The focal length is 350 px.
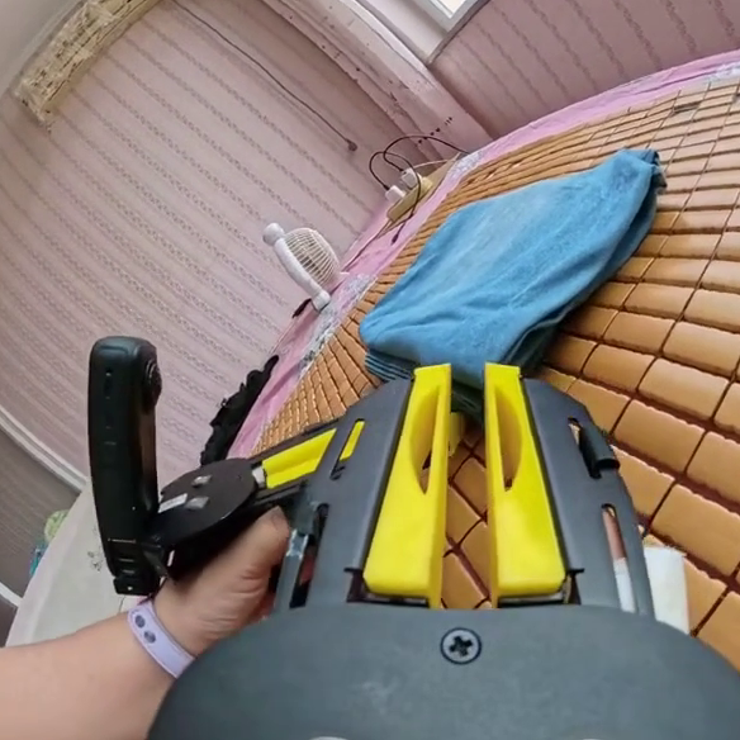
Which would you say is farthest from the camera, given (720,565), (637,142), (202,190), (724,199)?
(202,190)

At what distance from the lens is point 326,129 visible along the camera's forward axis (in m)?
1.813

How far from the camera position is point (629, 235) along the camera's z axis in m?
0.200

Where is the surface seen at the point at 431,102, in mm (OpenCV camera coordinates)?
(236, -1373, 1511)

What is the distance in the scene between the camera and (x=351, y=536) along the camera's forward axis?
69 mm

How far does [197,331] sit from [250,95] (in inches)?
53.94

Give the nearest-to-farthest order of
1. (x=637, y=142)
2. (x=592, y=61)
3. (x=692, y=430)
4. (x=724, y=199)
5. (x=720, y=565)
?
1. (x=720, y=565)
2. (x=692, y=430)
3. (x=724, y=199)
4. (x=637, y=142)
5. (x=592, y=61)

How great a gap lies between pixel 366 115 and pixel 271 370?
1561 millimetres

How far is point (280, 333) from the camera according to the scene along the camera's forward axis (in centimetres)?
210.7

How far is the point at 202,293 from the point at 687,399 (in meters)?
2.198

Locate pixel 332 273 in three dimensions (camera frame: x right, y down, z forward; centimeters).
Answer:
(-14.5, -34.9, 128.5)

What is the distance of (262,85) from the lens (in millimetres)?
1658

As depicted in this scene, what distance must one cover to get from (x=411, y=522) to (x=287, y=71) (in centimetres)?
241.5

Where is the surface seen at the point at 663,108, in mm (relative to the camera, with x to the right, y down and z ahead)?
(340, -338, 265)

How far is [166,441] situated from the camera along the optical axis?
7.026 feet

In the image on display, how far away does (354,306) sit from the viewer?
2.884 ft

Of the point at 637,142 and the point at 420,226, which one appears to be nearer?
the point at 637,142

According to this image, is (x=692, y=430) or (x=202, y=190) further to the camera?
(x=202, y=190)

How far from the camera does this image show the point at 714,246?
141mm

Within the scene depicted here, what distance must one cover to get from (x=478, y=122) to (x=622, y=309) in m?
1.902

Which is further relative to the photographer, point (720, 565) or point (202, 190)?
point (202, 190)

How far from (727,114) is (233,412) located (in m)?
1.590

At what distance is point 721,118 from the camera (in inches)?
6.75
